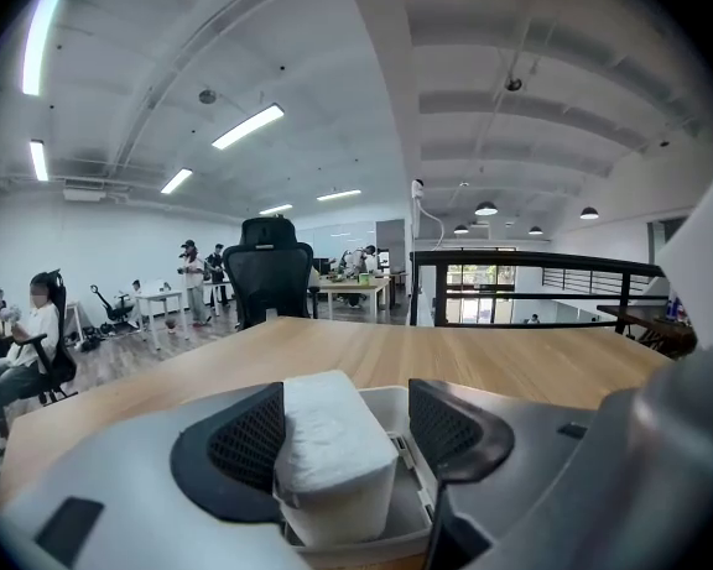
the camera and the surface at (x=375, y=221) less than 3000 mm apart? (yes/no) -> no
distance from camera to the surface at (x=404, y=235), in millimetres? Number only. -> 5522
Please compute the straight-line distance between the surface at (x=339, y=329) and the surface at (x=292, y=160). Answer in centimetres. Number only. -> 489.2
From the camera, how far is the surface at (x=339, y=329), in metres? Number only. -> 0.534
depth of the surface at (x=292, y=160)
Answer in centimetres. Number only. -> 394.5
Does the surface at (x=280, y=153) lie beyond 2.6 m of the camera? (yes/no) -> yes
